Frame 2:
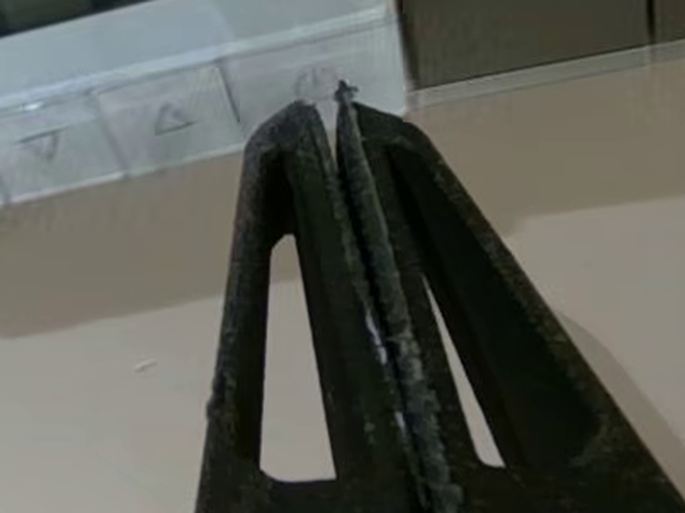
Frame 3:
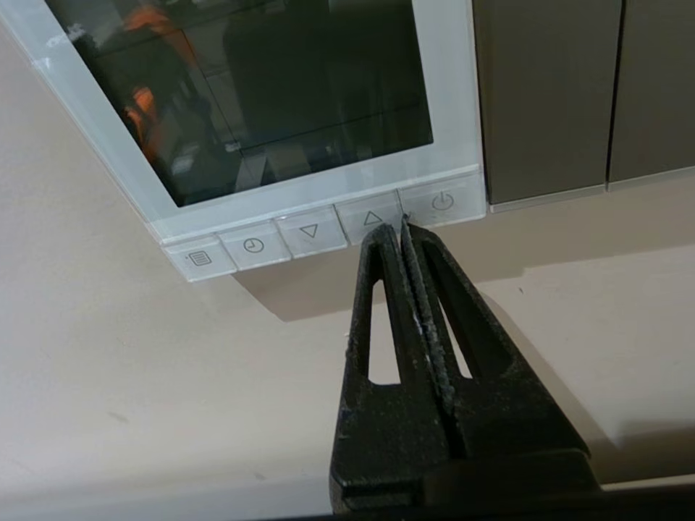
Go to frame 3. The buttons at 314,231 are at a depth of 119 millimeters.
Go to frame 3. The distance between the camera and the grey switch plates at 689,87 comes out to 97 millimeters.
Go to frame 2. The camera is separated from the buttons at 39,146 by 129 millimeters.
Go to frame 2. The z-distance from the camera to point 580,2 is 127 millimeters.
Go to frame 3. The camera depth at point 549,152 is 107 millimeters.
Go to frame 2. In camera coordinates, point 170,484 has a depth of 216 millimeters.
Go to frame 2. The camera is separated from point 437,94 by 135 millimeters.
